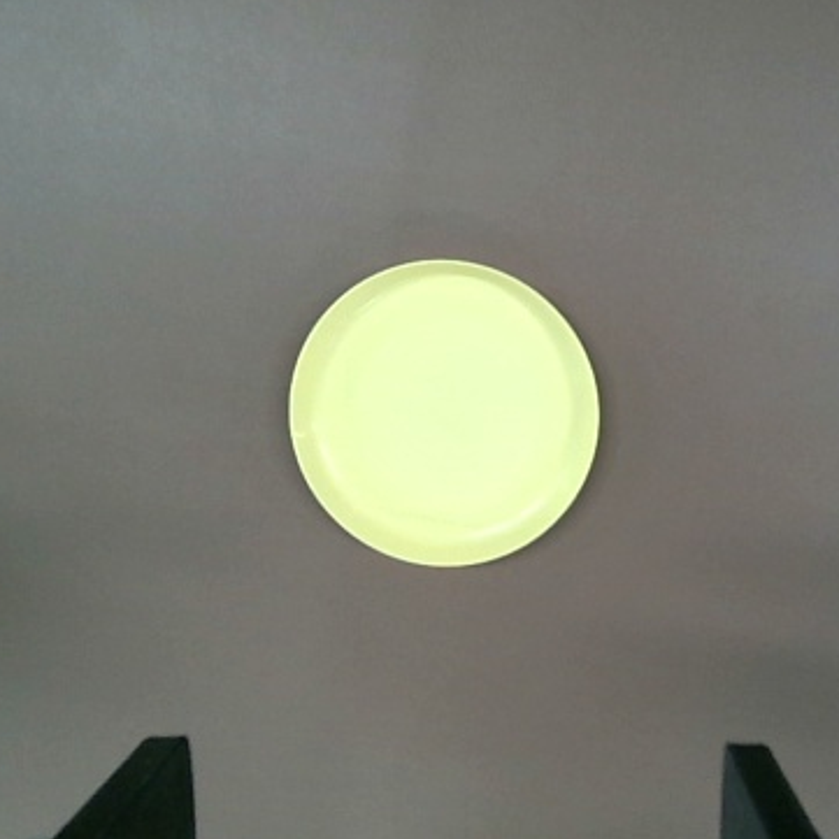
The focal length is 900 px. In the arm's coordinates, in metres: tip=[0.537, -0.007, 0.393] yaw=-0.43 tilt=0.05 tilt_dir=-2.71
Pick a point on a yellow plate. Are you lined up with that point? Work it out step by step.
Yellow plate: pixel (445, 389)
Going straight down, the gripper lands at: (524, 436)
Error right in the picture ≈ -0.048 m
Error up in the picture ≈ 0.030 m
Picture right, in the arm's axes = (cos(yaw), sin(yaw)) = (cos(-0.43), sin(-0.43)) = (0.909, -0.417)
Picture up, in the arm's axes = (-sin(yaw), cos(yaw)) = (0.417, 0.909)
Move = error right · picture right + error up · picture up = -0.048 · (0.909, -0.417) + 0.030 · (0.417, 0.909) = (-0.031, 0.047) m
New position = tip + move = (0.537, -0.007) + (-0.031, 0.047) = (0.506, 0.040) m
Length of the move = √((-0.031)² + 0.047²) = 0.056 m
Lined up (within 0.02 m)? 0.056 ≥ 0.02, so no
